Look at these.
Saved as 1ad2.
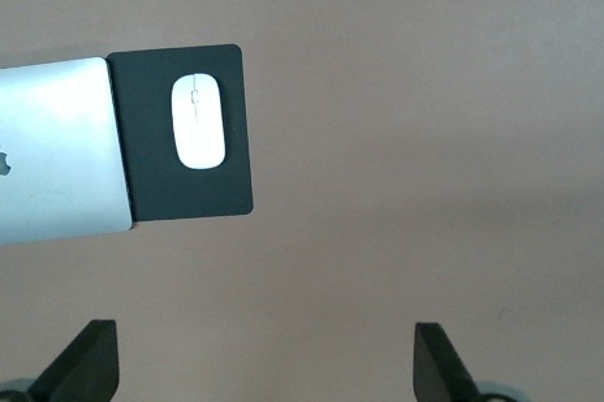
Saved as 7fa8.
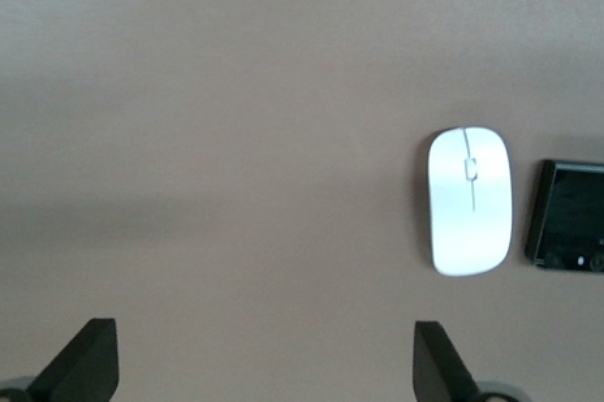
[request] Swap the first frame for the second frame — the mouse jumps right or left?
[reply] right
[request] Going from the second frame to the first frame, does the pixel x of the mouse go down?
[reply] yes
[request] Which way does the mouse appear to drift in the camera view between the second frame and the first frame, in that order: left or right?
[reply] left
